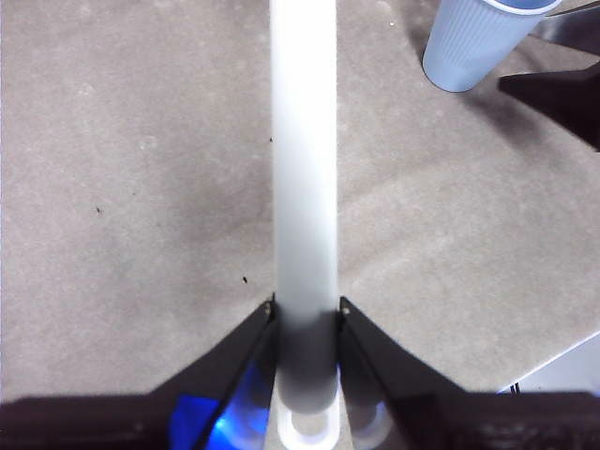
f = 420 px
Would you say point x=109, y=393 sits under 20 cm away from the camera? No.
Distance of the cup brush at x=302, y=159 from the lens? 11.2 cm.
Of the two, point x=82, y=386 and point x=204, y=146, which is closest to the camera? Point x=82, y=386.
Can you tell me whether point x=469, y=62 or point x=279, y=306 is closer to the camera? Point x=279, y=306.
